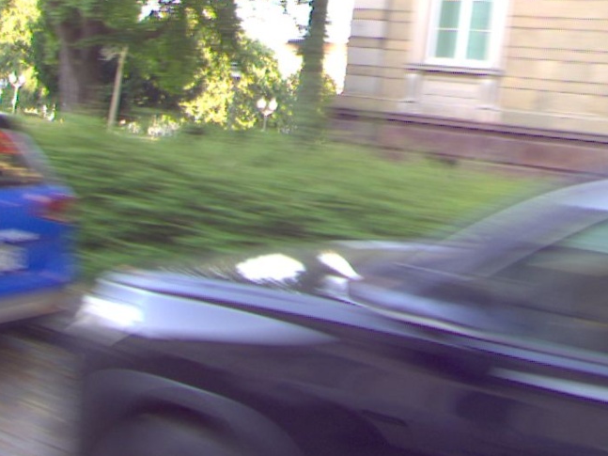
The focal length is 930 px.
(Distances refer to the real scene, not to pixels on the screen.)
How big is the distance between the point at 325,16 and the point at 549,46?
11116 millimetres

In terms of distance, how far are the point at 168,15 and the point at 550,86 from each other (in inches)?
306

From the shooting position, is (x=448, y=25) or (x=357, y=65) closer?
(x=357, y=65)

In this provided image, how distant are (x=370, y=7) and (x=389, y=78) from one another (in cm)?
156

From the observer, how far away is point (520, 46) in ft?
58.2

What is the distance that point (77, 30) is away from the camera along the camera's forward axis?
18.0 m

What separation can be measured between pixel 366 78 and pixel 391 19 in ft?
4.33

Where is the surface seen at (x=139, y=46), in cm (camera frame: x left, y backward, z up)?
(306, -1773, 330)

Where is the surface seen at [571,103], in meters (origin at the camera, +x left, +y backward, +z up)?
(-5.13, -17.15, 2.27)

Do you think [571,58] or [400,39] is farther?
[400,39]

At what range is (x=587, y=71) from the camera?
16981 mm

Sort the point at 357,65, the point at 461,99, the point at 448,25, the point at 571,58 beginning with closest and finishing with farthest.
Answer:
the point at 571,58 < the point at 461,99 < the point at 357,65 < the point at 448,25

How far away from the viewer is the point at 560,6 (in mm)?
17264

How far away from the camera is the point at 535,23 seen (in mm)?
17585

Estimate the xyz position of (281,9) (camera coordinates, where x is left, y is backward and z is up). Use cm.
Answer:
(38, -1676, 381)

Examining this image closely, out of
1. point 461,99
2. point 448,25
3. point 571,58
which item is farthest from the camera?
point 448,25

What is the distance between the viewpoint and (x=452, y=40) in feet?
74.5

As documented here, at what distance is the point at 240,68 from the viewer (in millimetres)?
18594

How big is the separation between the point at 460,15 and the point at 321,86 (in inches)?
610

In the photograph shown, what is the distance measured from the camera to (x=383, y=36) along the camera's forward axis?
63.7 ft

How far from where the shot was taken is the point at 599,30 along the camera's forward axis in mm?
16852

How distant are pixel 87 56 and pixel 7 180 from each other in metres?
13.6
